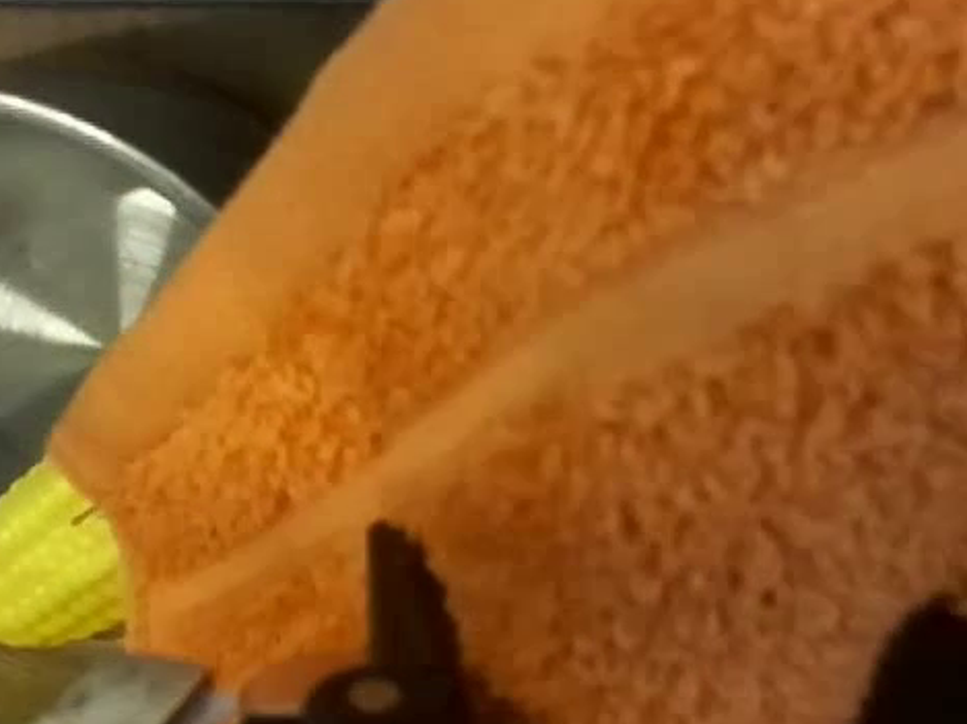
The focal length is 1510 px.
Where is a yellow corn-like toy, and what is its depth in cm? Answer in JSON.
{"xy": [44, 590], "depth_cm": 26.5}
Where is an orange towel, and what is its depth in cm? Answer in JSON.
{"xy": [757, 277], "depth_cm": 12.8}
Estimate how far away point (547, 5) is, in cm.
13.2
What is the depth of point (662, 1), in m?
0.127
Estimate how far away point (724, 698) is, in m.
0.135
